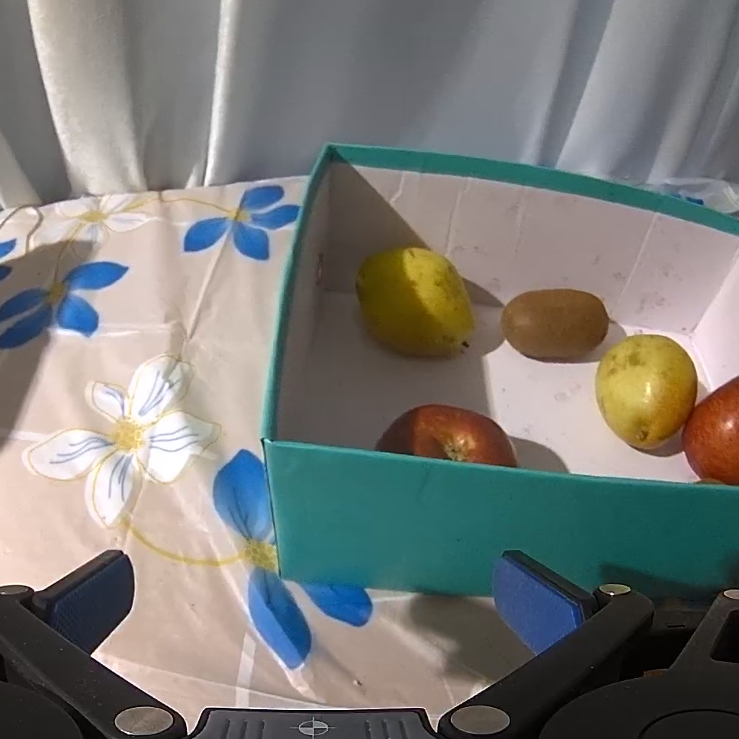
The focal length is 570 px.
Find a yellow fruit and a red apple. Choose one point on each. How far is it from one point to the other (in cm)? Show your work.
Yellow fruit: at (413, 297), depth ≈ 30.3 cm
Red apple: at (735, 428), depth ≈ 24.2 cm
Gap in the image plane ≈ 18.4 cm
Depth gap = 30.3 - 24.2 = 6.1 cm
Straight-line distance = √(gap in the image plane² + depth gap²) = √(18.4² + 6.1²) = 19.4 cm
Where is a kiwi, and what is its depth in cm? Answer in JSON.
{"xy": [544, 321], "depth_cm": 31.7}
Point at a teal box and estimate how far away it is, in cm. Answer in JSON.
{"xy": [596, 507], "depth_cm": 17.2}
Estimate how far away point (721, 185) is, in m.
0.492
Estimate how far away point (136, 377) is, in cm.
32.6
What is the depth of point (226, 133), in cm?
42.6
